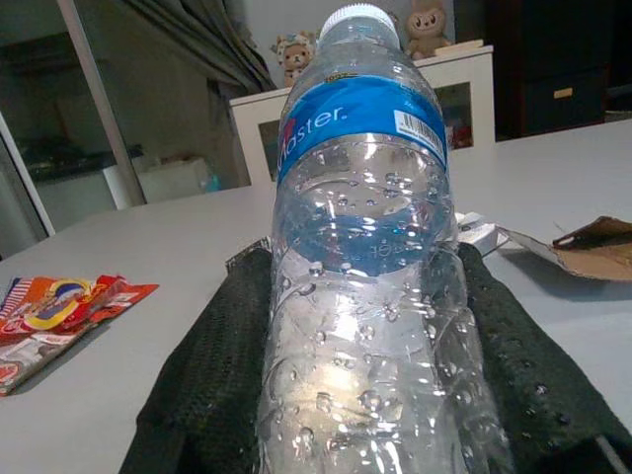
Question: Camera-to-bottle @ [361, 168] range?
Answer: Estimated at 8.1 cm.

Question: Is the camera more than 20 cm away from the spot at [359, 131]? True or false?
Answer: false

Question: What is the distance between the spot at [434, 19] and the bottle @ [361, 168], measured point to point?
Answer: 141.6 cm or so.

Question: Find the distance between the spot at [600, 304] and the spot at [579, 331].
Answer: Best guess: 3.4 cm.

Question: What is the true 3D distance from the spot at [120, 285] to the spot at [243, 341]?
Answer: Approximately 42.4 cm.

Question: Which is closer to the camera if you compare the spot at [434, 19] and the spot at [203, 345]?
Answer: It looks like the spot at [203, 345] is nearer.

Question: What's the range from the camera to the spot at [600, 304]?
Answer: I'd estimate 25.7 cm.

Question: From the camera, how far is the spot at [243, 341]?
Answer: The spot at [243, 341] sits about 6.7 cm away.

